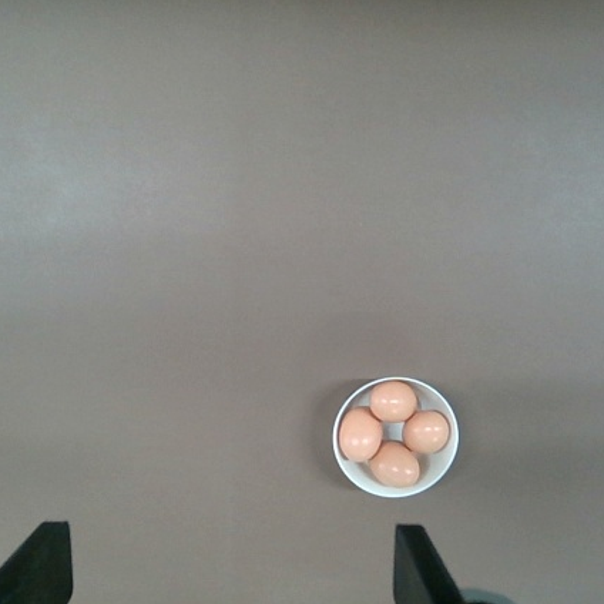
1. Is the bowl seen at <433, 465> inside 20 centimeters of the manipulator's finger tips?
no
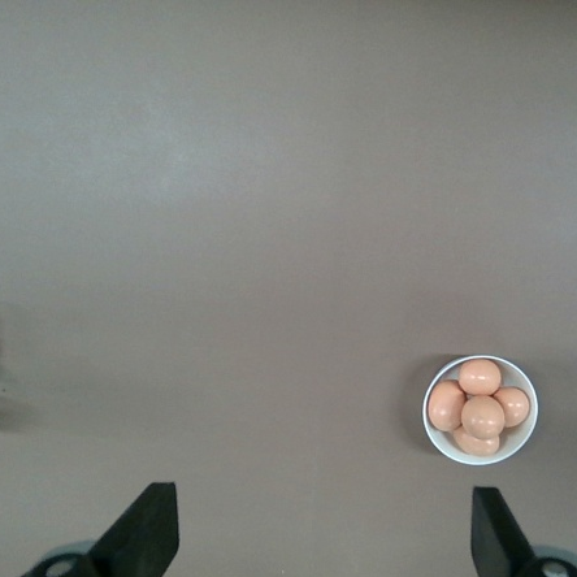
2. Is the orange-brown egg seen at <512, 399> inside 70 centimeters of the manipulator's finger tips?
yes
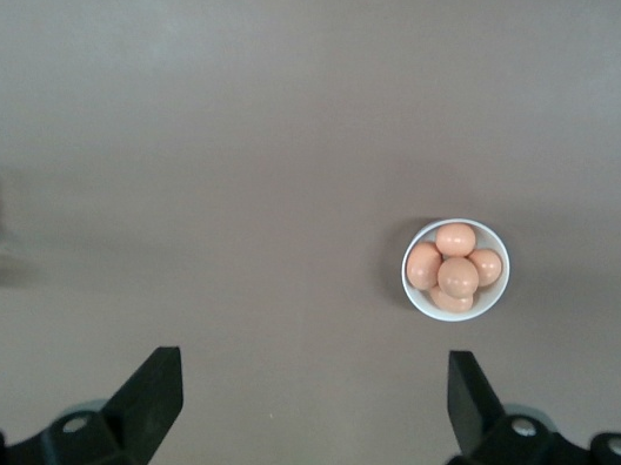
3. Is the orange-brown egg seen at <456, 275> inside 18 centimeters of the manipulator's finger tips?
no
